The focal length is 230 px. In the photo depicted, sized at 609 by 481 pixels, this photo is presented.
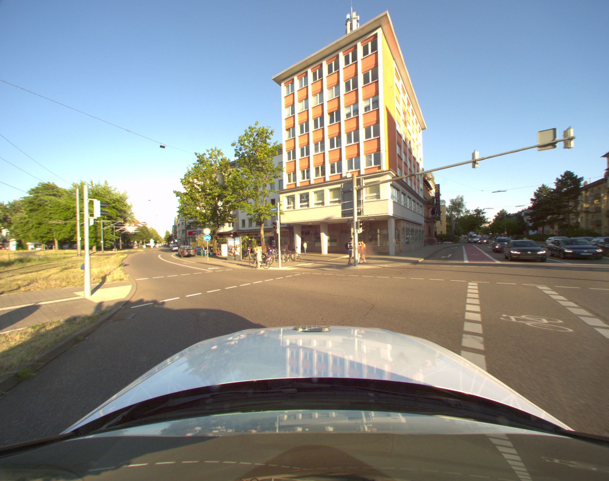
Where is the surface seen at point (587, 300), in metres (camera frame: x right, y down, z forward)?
(6.57, 1.43, 5.38)

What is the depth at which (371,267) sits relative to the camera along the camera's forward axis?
14.7 metres

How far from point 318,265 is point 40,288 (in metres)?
13.6

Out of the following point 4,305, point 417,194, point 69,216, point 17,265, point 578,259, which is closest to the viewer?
point 4,305

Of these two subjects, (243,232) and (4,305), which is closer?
(4,305)

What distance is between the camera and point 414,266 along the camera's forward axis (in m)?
14.2

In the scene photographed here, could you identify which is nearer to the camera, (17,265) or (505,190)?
(17,265)

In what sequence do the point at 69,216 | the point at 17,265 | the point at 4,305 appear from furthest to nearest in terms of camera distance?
1. the point at 69,216
2. the point at 17,265
3. the point at 4,305

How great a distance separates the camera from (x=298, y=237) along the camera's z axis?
30885 millimetres

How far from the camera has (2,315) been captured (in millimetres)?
5286

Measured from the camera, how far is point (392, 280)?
29.4 feet

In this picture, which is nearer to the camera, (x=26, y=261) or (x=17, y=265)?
(x=17, y=265)

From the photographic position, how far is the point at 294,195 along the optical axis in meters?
28.2

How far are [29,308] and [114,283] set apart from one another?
4.19 meters

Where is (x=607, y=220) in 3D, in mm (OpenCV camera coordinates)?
(59496, -3708, 45344)

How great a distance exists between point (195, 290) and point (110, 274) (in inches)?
301

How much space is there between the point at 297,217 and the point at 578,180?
62.6 m

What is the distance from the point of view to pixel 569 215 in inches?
1997

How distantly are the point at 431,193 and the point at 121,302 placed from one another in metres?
61.9

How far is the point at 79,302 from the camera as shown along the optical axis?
21.1 feet

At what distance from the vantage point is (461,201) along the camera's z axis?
2701 inches

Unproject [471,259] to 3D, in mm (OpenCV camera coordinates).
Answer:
(13125, 1598, 18337)

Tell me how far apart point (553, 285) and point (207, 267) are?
18265mm
